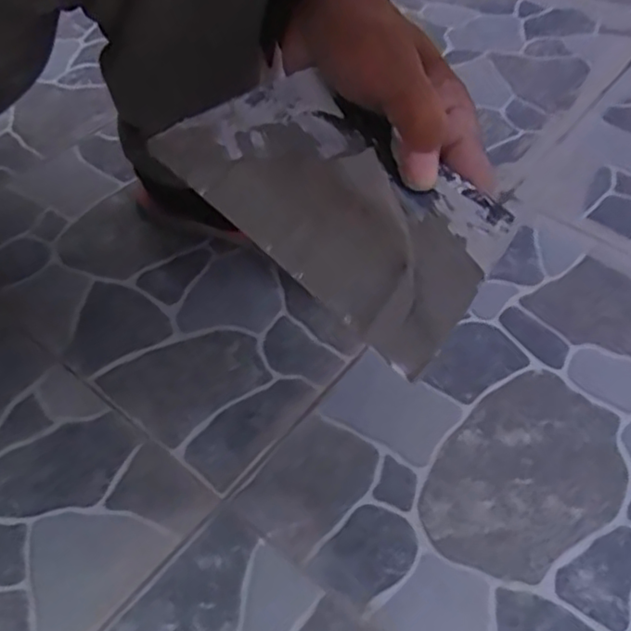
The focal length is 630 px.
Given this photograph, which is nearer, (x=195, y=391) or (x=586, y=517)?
(x=586, y=517)

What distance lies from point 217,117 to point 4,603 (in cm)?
33.6

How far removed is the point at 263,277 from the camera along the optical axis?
1.844 feet

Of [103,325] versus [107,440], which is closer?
[107,440]

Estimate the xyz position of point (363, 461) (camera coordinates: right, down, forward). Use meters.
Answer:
(0.034, 0.105, 0.455)

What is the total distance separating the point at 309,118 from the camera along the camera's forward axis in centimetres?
28.1

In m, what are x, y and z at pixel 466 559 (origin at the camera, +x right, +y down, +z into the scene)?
(0.099, 0.160, 0.416)

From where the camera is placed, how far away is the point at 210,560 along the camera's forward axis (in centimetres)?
41.8

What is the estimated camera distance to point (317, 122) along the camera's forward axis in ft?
0.921

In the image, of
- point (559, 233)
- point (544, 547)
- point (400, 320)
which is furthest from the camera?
point (559, 233)

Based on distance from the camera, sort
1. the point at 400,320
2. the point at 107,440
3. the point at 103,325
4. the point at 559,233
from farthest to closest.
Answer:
the point at 559,233 > the point at 103,325 > the point at 107,440 > the point at 400,320

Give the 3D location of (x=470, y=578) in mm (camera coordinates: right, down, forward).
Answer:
(100, 170, 409)

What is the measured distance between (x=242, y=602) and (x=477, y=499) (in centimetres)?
17.2

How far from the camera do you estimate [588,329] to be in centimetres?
52.5

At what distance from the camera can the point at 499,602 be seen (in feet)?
1.313

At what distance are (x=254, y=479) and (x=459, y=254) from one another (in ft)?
0.851

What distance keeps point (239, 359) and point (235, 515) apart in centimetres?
12.8

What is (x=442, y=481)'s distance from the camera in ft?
1.464

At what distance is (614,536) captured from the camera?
425 mm

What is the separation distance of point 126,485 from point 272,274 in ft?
0.716

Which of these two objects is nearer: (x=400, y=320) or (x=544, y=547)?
(x=400, y=320)

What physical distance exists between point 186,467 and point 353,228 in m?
0.275

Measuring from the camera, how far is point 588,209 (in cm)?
61.4
